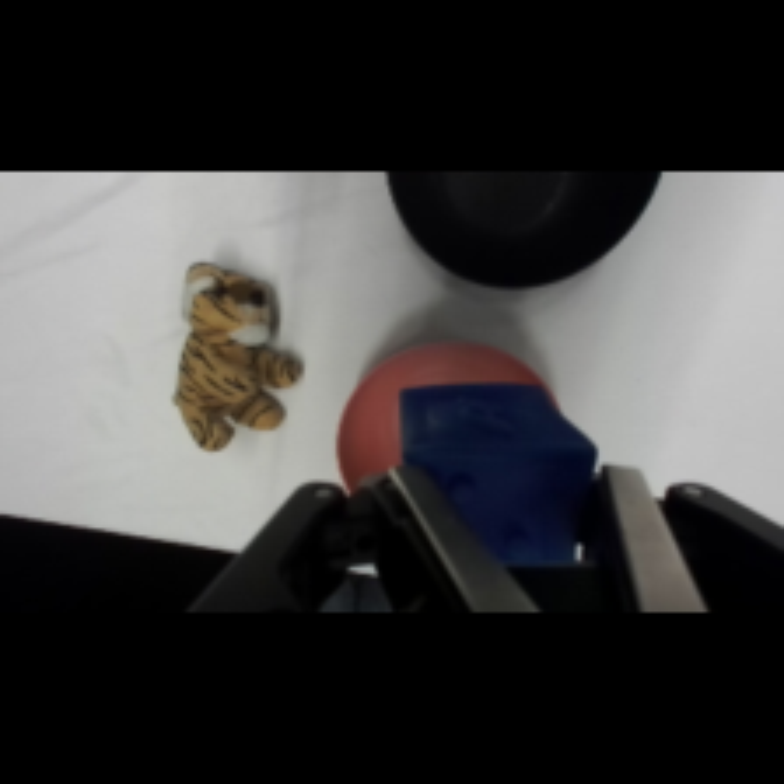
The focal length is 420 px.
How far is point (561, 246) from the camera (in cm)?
31.2
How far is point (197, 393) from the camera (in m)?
0.320
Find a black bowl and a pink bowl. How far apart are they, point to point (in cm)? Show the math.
Black bowl: at (523, 218), depth ≈ 33.1 cm
Pink bowl: at (383, 411), depth ≈ 36.3 cm
Offset across the image ≈ 18.8 cm
Depth offset = 36.3 - 33.1 = 3.2 cm
Total distance = √(offset across the image² + depth offset²) = √(18.8² + 3.2²) = 19.1 cm
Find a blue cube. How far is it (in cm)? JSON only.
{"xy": [491, 470], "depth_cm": 11.8}
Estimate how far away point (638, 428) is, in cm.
38.3
